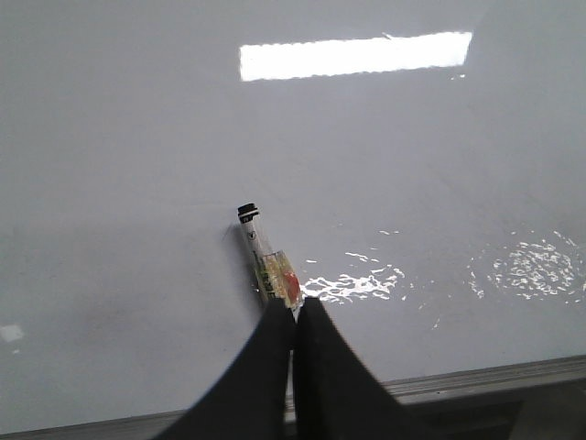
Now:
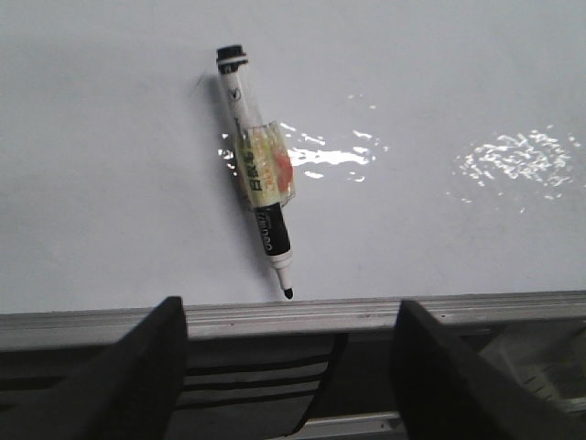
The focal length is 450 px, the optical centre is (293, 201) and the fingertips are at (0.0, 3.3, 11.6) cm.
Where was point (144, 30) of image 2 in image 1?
[190, 202]
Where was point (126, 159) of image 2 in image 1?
[181, 290]
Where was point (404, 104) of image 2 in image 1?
[374, 226]
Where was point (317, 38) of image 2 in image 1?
[304, 191]
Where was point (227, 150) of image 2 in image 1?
[251, 275]
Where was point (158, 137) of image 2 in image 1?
[202, 273]
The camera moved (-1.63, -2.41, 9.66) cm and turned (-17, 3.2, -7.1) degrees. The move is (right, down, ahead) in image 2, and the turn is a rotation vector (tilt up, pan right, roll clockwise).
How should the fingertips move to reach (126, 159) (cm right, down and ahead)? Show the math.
Same point in image 1: (181, 290)
Lens distortion: small
Corrected for the turn = (181, 290) rotated by (17, -3.2, 7.1) degrees = (153, 140)
Shift in x = 153 - 126 = 27 px
Pixels from centre = 153 - 293 = -140 px
Depth = (focal length × move right - pixels from centre × move ahead) / shift = (450 × (-1.63) - (-140) × 9.66) / 27 = (-733.5 - (-1352.4)) / 27 = 618.9 / 27 = 22.9 cm
Right of the camera = (x - centre x) × depth / focal length = (126 - 293) × 22.9 / 450 = -8.5 cm
Down from the camera = (y - centre y) × depth / focal length = (159 - 201) × 22.9 / 450 = -2.1 cm
From the fingertips = (right, down, depth) - fingertips = (-8.5, -2.1, 22.9) - (0.0, 3.3, 11.6) = (-8.5, -5.4, 11.3) cm
Would the fingertips close on that exact spot? no
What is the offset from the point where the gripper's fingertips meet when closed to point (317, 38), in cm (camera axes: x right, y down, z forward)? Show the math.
Same point in image 1: (304, 191)
Lens distortion: small
Corrected for the turn = (304, 191) rotated by (17, -3.2, 7.1) degrees = (288, 53)
Shift in x = 288 - 317 = -29 px
Pixels from centre = 288 - 293 = -5 px
Depth = (focal length × move right - pixels from centre × move ahead) / shift = (450 × (-1.63) - (-5) × 9.66) / (-29) = (-733.5 - (-48.3)) / (-29) = -685.2 / (-29) = 23.6 cm
Right of the camera = (x - centre x) × depth / focal length = (317 - 293) × 23.6 / 450 = 1.3 cm
Down from the camera = (y - centre y) × depth / focal length = (38 - 201) × 23.6 / 450 = -8.5 cm
From the fingertips = (right, down, depth) - fingertips = (1.3, -8.5, 23.6) - (0.0, 3.3, 11.6) = (1.3, -11.8, 12.0) cm
Would the fingertips close on that exact spot? no
